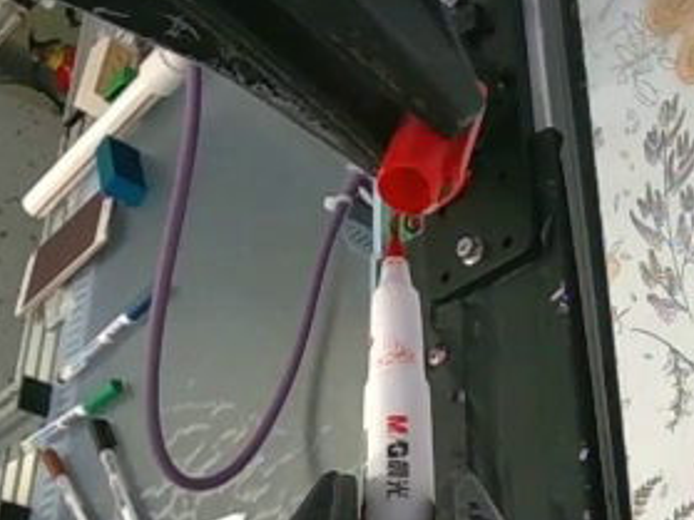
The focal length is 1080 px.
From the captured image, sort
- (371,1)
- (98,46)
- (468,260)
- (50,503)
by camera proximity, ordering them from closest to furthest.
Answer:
(371,1), (468,260), (50,503), (98,46)

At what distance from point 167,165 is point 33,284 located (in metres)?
0.199

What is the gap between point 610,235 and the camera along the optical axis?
1.552ft

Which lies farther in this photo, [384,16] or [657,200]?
[657,200]

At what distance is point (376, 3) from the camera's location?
18.2cm

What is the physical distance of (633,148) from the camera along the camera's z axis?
484 millimetres

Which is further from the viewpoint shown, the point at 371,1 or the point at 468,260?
the point at 468,260

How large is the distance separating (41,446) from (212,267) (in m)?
0.220

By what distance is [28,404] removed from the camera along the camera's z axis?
0.860 meters

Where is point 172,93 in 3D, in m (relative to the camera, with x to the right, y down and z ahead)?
(-0.143, -0.136, 0.915)

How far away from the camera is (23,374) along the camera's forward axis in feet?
2.855

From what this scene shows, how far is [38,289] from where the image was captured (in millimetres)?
956

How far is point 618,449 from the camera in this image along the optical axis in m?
0.425

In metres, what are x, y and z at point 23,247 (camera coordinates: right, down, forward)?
(-0.742, -0.024, 2.528)

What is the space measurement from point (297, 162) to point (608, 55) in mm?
251

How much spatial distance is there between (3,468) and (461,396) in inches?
20.14

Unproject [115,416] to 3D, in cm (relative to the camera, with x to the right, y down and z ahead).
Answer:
(-16.3, 11.2, 76.3)

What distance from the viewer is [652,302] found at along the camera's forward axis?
43.9cm

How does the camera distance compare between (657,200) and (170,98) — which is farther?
(170,98)

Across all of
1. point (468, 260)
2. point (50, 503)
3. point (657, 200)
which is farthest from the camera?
point (50, 503)

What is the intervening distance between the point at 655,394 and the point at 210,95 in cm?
53.4

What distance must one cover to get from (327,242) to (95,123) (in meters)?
0.454

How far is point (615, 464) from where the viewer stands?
0.423m
